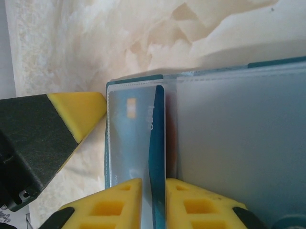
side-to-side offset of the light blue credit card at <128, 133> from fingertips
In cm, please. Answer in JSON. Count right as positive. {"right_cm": -1.6}
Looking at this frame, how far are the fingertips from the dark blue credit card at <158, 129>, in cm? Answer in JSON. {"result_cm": 2.9}
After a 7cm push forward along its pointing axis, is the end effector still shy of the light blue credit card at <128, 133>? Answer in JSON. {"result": false}
